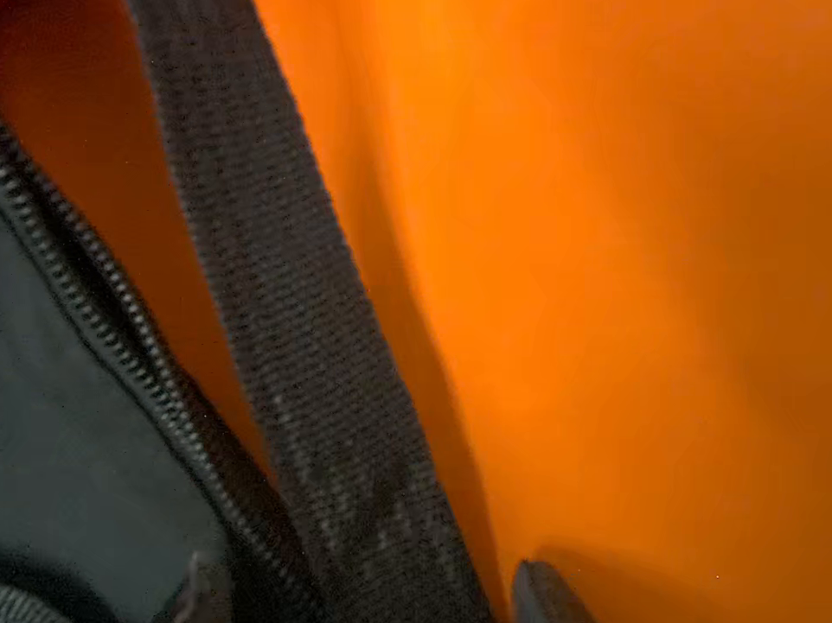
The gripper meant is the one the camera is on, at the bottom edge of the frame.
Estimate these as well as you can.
Prompt: Is the black strap at column 370, row 511 less than 0.9 cm from the gripper's fingertips?
Response: no

Prompt: How far is the orange bag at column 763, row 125 from where the fingertips are? I need it in centimeters.
Response: 9.9

